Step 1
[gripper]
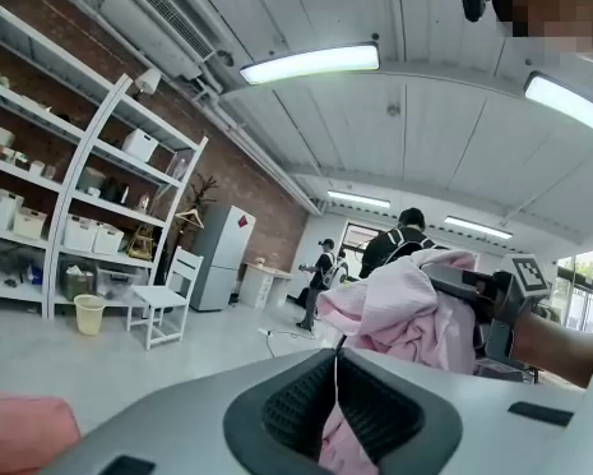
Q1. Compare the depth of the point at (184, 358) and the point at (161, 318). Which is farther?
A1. the point at (161, 318)

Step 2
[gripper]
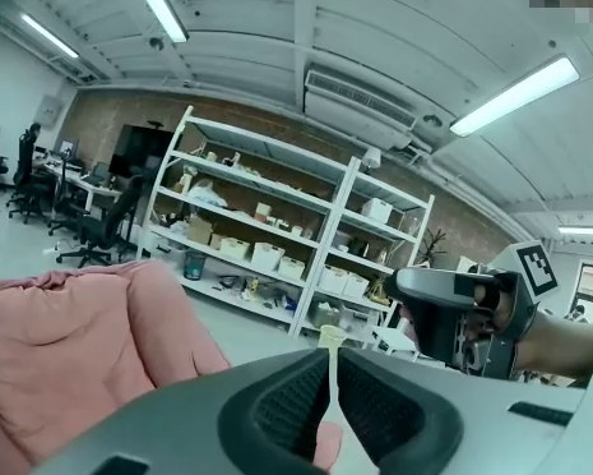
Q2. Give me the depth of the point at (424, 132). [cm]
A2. about 246 cm

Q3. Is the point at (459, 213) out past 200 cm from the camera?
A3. yep

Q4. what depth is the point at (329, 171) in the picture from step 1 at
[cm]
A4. about 429 cm

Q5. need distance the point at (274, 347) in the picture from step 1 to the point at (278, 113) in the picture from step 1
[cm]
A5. about 374 cm

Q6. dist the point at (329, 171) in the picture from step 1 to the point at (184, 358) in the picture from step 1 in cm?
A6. about 423 cm

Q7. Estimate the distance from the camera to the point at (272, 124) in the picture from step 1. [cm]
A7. about 343 cm

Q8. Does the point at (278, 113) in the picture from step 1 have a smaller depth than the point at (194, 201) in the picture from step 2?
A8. nope

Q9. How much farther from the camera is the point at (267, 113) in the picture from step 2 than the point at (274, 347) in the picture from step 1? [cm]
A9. 48 cm

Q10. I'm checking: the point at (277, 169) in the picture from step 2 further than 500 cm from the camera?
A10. nope

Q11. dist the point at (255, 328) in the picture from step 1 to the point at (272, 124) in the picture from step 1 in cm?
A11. about 366 cm

